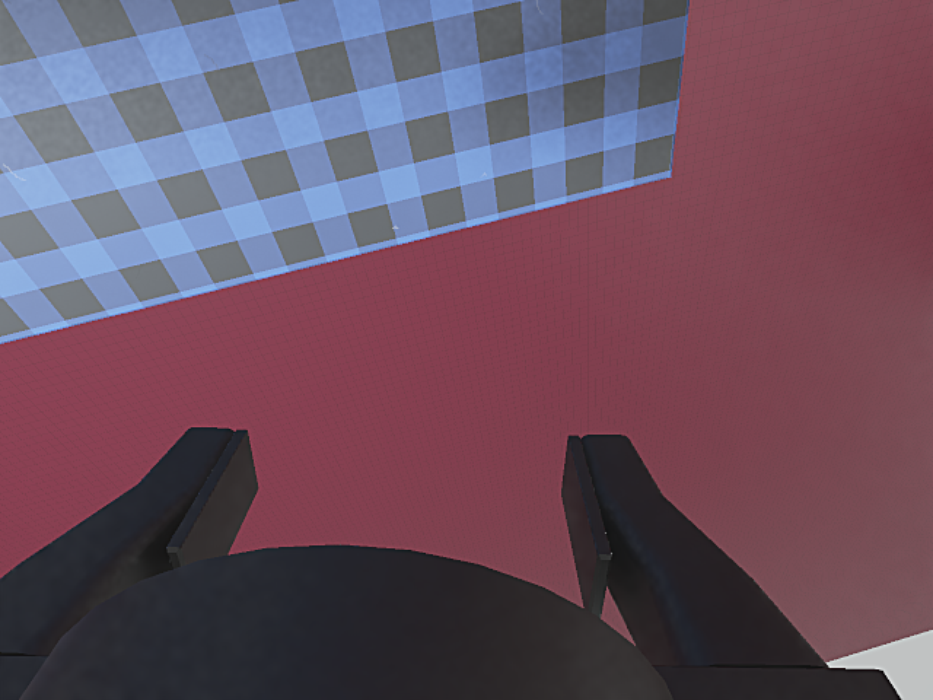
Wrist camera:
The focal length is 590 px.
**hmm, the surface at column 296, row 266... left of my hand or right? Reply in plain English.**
Left, no doubt.

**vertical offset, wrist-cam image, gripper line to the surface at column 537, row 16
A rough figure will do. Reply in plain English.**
The surface at column 537, row 16 is 8cm up.

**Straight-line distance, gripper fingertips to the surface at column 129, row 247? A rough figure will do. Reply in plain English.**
The surface at column 129, row 247 is 19cm away.

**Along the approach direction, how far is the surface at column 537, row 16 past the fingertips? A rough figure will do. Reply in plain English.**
Roughly 16cm.

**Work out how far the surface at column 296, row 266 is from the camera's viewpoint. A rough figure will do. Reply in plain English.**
It's roughly 26cm from the lens.

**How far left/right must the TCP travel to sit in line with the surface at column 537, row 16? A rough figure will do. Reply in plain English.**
I'd say 4cm to the right.

